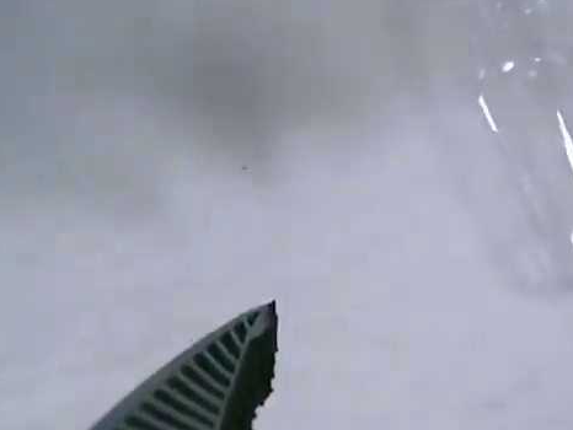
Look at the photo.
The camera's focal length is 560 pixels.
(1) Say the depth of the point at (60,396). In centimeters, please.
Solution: 17 centimeters.
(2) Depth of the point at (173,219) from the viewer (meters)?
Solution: 0.15 meters.
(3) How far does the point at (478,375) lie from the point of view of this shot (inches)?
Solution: 8 inches.
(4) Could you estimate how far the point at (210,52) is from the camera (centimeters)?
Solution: 14 centimeters.
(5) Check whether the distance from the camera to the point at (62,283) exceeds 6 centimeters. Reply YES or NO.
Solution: YES.
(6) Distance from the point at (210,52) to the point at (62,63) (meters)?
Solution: 0.04 meters.
